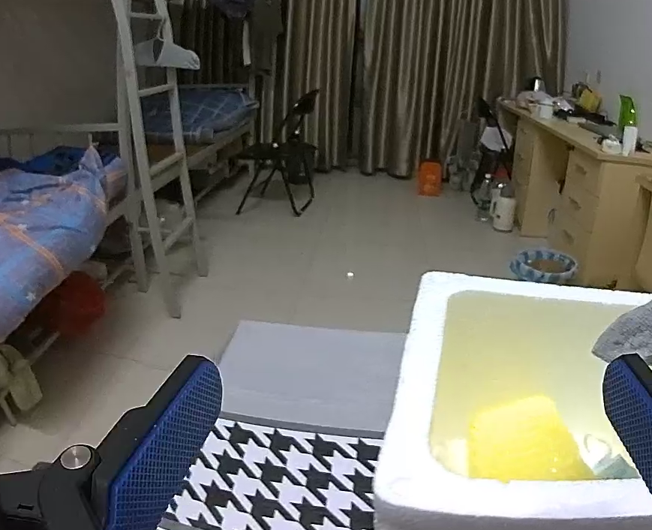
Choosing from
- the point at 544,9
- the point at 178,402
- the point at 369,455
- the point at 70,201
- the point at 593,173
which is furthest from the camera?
the point at 544,9

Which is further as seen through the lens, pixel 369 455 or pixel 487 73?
pixel 487 73

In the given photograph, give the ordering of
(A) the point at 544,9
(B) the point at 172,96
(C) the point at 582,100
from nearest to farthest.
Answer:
1. (B) the point at 172,96
2. (C) the point at 582,100
3. (A) the point at 544,9

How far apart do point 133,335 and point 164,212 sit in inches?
25.60

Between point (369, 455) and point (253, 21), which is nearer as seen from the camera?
point (369, 455)

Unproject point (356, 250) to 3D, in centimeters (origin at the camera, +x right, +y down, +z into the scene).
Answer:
(16.0, -7.7, 246.6)

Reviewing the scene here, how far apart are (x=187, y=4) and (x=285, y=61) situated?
3.415ft

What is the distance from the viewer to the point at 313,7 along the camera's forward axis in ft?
10.66

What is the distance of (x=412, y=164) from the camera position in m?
3.67

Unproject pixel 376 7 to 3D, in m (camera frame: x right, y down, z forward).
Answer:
(0.328, -1.993, 3.180)

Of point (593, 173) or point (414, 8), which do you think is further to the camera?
point (414, 8)

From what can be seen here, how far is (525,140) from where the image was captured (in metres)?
2.56

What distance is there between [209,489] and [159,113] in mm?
3163

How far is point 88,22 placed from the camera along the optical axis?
2482mm

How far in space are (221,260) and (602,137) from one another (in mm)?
1965

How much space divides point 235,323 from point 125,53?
110.6cm

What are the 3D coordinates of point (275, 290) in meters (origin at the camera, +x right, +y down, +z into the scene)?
(-0.227, 0.117, 2.074)

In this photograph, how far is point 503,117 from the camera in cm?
314.2

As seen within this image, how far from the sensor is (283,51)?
3428 millimetres

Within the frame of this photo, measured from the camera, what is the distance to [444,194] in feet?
10.92

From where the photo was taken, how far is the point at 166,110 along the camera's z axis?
307.7cm

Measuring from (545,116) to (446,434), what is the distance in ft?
8.42

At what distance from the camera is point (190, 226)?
6.839 ft
